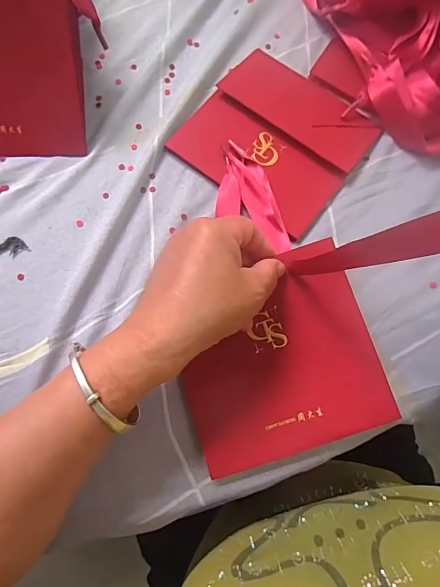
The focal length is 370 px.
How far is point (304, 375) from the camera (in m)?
0.267
